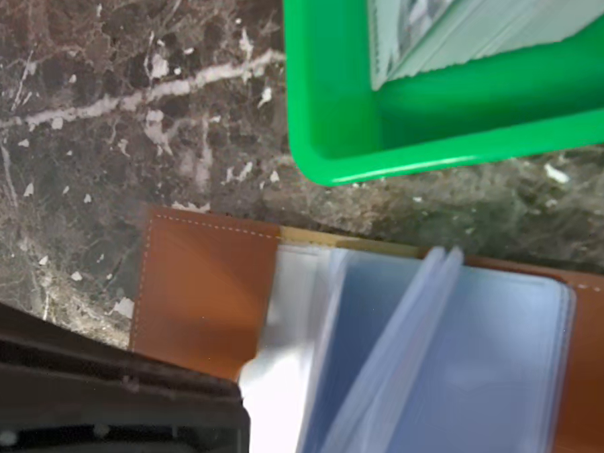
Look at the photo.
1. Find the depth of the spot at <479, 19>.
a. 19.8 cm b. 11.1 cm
b
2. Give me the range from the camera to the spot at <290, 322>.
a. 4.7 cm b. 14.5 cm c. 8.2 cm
b
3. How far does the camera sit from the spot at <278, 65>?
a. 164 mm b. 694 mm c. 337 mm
a
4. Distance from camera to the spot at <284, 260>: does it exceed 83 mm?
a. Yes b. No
a
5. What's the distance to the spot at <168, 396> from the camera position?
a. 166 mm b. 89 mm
b
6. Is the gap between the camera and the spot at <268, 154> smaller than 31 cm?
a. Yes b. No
a
